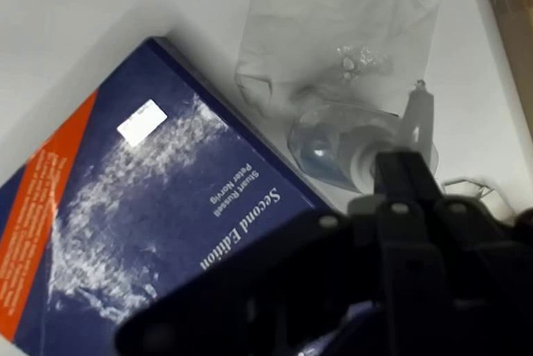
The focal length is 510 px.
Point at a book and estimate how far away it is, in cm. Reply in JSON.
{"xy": [152, 186], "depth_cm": 27.5}
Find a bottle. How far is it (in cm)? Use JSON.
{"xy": [332, 150], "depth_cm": 24.3}
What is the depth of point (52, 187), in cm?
27.2
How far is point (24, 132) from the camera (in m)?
0.314
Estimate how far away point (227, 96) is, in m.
0.324
